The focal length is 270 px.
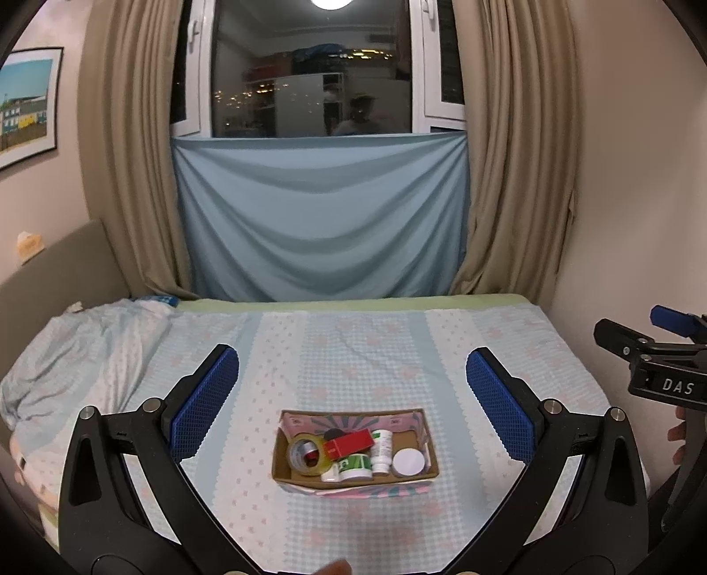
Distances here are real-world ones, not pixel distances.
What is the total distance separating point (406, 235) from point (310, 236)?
0.399m

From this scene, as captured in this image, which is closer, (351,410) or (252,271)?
(351,410)

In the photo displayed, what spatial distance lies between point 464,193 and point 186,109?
1219mm

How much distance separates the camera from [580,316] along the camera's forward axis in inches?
33.20

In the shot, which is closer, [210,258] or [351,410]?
[351,410]

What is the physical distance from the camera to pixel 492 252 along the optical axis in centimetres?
96.7

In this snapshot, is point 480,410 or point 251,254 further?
point 251,254

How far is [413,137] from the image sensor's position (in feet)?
3.024

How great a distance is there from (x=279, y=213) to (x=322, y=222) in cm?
18.0

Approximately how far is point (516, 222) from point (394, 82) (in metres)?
0.723

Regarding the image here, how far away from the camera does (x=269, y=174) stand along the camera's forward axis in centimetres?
96.5

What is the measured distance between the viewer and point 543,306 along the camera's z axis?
105.1 centimetres

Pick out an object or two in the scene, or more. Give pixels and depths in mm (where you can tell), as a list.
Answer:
- red box [348, 443]: 497 mm
- white bottle [382, 451]: 512 mm
- blue cloth [323, 217]: 1057 mm
- shallow cardboard box [427, 431]: 497 mm
- green-labelled jar [355, 467]: 464 mm
- crumpled blanket [80, 350]

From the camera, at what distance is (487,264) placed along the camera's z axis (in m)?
0.997

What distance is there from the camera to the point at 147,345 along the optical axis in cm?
77.3

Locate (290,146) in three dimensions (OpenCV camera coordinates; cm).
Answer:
(-23.2, -49.1, 92.7)

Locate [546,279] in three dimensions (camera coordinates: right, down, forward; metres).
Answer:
(0.889, 0.016, 1.009)

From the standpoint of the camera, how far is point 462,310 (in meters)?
1.005
